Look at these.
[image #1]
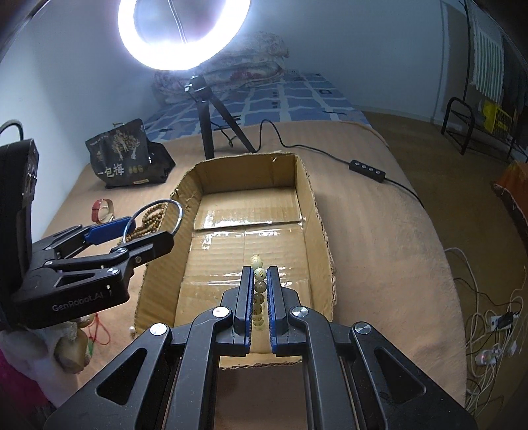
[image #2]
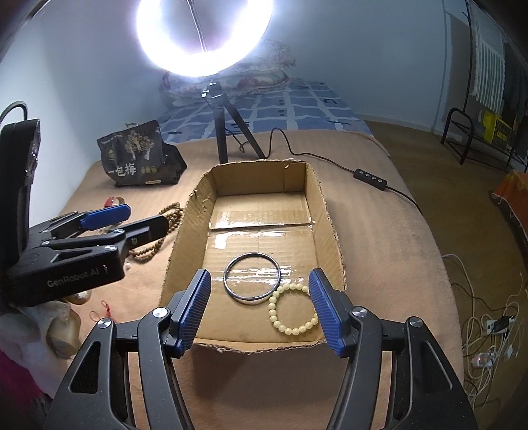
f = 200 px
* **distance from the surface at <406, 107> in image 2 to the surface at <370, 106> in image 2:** 36.3 centimeters.
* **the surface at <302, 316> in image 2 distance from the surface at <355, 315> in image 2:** 14.4 centimeters.
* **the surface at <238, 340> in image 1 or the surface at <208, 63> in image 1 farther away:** The surface at <208, 63> in image 1.
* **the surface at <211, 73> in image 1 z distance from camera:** 85.8 centimeters.
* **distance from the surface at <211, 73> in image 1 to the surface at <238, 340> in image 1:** 116.8 centimeters.
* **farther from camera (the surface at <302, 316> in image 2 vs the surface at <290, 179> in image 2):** The surface at <290, 179> in image 2.
